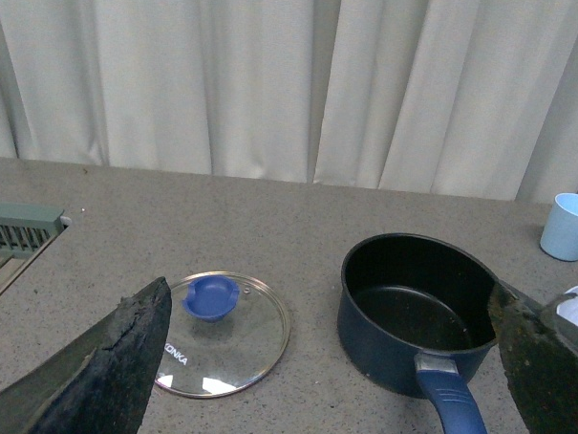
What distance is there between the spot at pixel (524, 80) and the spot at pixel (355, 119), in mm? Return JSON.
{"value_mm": 273}
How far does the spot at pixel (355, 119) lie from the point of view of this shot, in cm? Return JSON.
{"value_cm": 65.6}
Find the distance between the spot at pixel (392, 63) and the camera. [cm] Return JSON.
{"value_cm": 61.7}
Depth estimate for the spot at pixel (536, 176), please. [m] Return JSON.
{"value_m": 0.725}
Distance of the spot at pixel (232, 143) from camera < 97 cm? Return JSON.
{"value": true}
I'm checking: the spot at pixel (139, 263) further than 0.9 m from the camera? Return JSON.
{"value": false}
